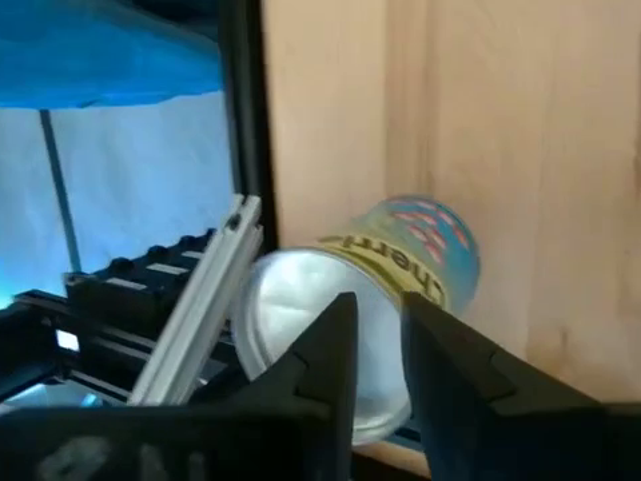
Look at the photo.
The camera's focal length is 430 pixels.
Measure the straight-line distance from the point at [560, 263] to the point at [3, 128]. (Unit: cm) About 196.5 cm
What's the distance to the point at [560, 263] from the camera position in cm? About 18.1 cm
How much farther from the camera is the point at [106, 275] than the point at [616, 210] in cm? About 23.7 cm
